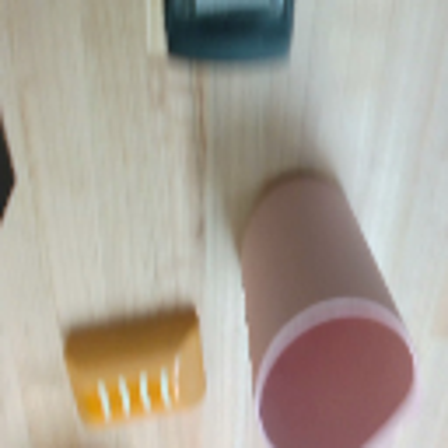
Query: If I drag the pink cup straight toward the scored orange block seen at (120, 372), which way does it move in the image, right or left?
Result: Left
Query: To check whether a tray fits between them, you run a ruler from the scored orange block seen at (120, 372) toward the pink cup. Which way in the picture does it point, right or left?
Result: Right
